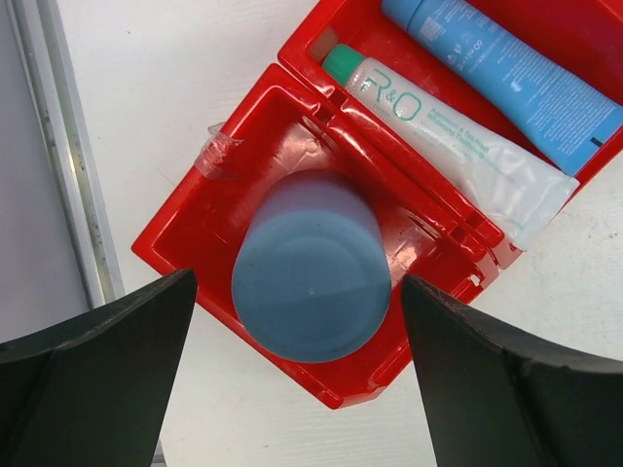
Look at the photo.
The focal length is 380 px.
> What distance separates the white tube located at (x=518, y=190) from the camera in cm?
21.0 centimetres
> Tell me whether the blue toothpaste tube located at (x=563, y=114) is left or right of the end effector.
right
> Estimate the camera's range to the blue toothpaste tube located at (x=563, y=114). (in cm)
20.7 centimetres
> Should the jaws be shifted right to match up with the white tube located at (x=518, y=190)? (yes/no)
yes
